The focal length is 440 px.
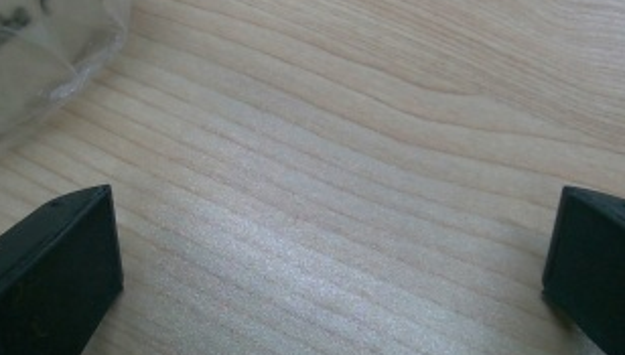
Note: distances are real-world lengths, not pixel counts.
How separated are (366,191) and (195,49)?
6.4cm

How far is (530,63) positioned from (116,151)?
0.115 meters

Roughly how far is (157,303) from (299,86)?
0.065 meters

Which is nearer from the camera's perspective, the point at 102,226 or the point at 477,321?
the point at 102,226

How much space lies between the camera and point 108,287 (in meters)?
0.079

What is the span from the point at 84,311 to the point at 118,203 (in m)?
0.038

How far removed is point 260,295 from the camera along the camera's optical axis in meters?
0.096

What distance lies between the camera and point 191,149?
4.36 inches

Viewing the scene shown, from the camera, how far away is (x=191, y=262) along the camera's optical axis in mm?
99

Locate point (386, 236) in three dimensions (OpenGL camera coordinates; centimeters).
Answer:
(1.7, -1.4, -10.3)

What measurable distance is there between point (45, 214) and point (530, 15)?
13.7 cm

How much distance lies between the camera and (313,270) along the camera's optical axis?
9.9 centimetres

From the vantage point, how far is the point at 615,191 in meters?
0.110

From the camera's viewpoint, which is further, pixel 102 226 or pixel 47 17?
pixel 47 17

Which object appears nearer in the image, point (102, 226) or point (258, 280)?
point (102, 226)

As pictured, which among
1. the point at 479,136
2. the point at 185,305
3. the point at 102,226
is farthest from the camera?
the point at 479,136

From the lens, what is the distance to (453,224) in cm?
10.5

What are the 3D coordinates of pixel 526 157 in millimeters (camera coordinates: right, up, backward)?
(54, 5, -113)

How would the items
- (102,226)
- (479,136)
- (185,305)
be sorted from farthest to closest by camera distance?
(479,136)
(185,305)
(102,226)

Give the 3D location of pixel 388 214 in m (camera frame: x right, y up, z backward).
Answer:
(0.018, -0.009, -0.105)

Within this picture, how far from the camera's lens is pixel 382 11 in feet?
0.434

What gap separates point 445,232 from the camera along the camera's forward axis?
0.104 meters

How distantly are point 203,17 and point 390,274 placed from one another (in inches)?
3.58
